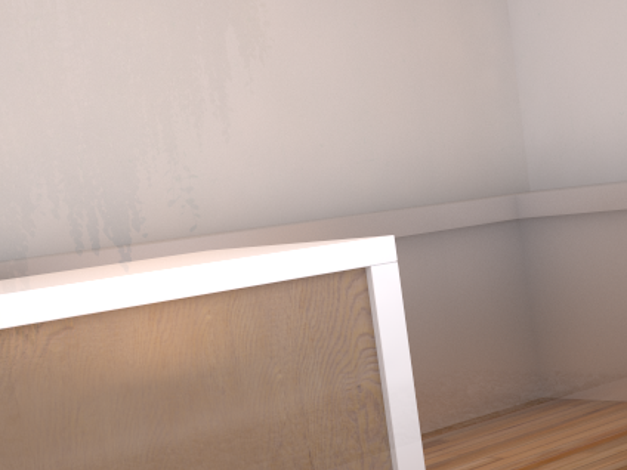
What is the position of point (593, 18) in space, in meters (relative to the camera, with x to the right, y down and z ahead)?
(0.49, -0.41, 2.34)

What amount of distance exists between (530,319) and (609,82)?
487 mm

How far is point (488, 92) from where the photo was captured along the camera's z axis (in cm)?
221

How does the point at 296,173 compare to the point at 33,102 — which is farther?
the point at 296,173

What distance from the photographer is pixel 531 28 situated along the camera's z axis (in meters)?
2.27

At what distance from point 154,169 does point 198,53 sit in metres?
0.18

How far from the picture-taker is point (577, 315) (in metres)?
2.29

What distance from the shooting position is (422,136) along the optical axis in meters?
2.14

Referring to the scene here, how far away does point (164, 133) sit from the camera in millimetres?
1930

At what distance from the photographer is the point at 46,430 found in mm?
1836

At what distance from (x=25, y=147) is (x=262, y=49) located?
0.35 m

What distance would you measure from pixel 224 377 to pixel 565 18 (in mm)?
884

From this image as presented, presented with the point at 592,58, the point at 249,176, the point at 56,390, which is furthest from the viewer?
the point at 592,58

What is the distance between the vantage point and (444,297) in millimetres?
2148

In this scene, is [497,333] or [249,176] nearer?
[249,176]

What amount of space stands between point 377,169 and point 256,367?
360mm

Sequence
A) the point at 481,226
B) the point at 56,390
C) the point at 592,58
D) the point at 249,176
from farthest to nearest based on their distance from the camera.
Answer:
the point at 592,58, the point at 481,226, the point at 249,176, the point at 56,390

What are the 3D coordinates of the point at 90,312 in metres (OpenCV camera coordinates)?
(-0.27, 0.10, 1.87)

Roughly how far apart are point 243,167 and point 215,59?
6.2 inches

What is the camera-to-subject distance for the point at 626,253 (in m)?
2.36

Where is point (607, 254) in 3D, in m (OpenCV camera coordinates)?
(0.52, 0.04, 2.34)

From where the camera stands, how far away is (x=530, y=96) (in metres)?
2.26
